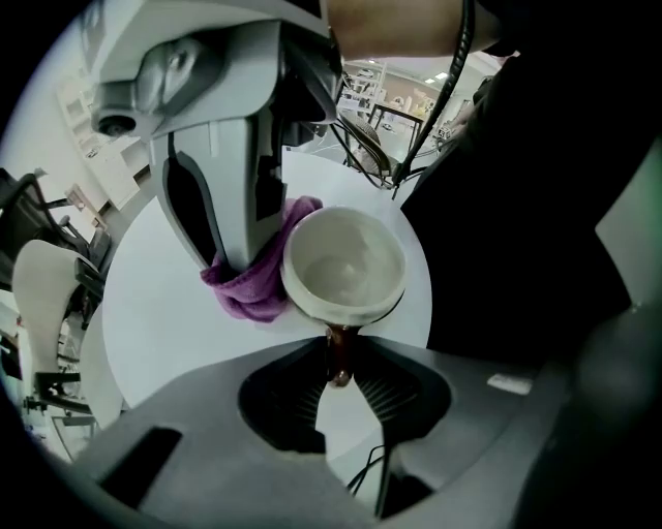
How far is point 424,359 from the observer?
0.180 ft

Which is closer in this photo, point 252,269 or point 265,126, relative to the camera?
point 265,126

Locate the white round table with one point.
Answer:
[156,321]

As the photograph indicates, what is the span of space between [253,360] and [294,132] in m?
0.128

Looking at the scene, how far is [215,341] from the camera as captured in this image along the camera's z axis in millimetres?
163

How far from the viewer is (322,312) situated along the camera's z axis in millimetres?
94

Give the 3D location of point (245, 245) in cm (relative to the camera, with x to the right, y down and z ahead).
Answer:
(-3.9, -0.8, 6.5)

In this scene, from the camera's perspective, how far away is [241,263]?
0.073 metres

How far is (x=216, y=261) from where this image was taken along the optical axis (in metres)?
0.078

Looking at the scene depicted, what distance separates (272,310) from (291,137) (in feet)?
0.361

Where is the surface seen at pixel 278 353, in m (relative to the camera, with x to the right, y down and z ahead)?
(-0.028, 0.046, 0.071)

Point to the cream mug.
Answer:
(343,270)

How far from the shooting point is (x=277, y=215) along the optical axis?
0.078 m

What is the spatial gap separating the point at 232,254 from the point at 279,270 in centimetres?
3.0

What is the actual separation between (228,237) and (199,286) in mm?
213

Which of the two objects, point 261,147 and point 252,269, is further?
point 252,269

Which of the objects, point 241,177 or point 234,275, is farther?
point 234,275

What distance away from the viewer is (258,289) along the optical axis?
3.13 inches

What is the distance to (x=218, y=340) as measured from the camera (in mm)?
164
